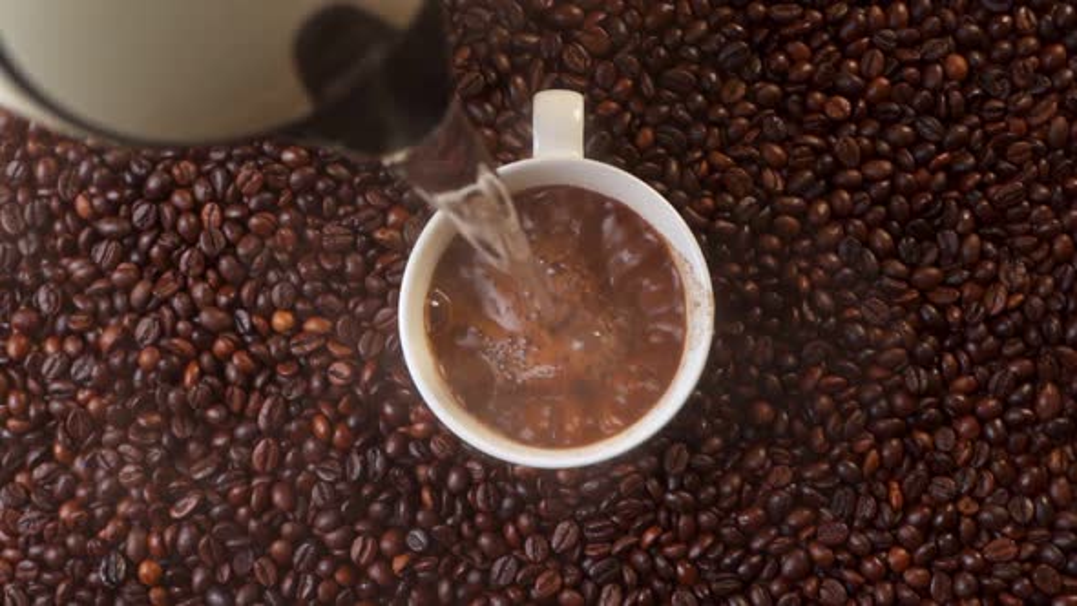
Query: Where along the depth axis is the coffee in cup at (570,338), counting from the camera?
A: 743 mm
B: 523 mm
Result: B
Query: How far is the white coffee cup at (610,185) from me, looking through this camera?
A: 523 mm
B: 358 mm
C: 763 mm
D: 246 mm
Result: A
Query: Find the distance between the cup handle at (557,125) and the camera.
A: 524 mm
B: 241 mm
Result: A
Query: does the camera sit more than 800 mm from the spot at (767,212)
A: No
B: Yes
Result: A
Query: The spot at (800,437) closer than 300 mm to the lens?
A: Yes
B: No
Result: B
